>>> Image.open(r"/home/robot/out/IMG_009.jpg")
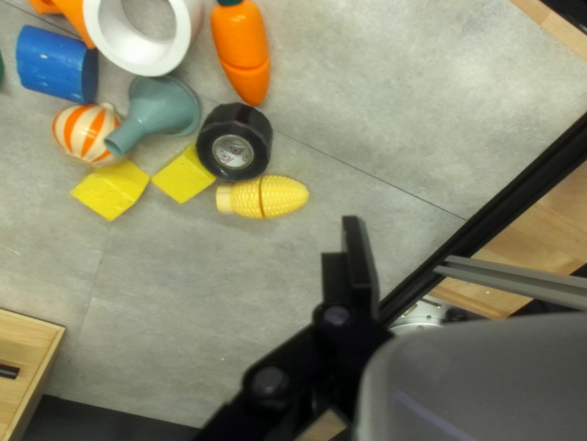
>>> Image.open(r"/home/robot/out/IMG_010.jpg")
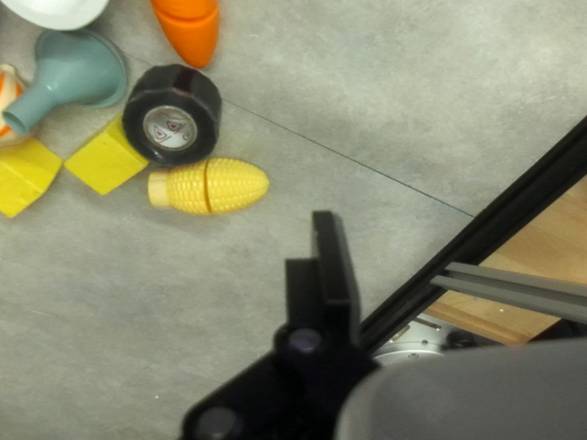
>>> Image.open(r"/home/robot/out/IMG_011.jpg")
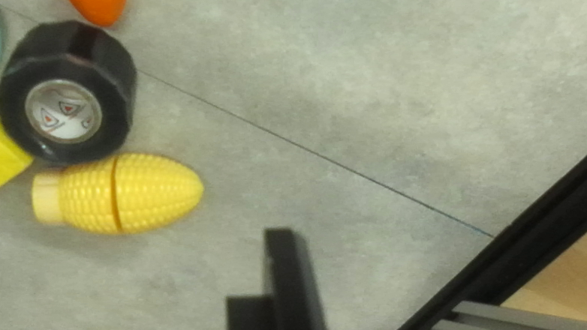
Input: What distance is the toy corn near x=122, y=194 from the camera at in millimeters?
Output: 363
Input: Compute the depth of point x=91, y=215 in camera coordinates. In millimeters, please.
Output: 366
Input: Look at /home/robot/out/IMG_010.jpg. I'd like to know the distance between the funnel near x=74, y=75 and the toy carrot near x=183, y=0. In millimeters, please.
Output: 84
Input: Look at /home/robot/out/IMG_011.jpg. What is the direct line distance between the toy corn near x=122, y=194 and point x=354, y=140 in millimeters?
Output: 112
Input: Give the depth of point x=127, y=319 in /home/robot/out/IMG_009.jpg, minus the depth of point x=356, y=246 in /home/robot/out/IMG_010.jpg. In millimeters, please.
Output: 132
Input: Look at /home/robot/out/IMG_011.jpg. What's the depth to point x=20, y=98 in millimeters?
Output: 331
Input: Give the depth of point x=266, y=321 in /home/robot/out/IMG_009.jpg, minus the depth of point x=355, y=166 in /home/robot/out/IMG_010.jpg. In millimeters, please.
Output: 163
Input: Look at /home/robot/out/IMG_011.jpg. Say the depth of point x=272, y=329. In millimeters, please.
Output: 126
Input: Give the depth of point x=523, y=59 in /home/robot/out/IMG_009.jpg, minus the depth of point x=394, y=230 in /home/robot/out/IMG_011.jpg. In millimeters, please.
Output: -122
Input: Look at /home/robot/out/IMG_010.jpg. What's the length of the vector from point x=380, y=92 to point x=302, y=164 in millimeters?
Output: 74
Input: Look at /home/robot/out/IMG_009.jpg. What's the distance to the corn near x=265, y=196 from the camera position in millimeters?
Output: 370
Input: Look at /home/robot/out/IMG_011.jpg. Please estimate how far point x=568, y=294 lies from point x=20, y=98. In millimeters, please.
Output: 306
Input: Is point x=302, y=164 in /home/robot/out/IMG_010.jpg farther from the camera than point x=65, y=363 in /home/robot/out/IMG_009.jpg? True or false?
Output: false
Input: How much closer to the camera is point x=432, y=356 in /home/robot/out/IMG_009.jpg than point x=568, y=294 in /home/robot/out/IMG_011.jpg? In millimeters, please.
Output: 377
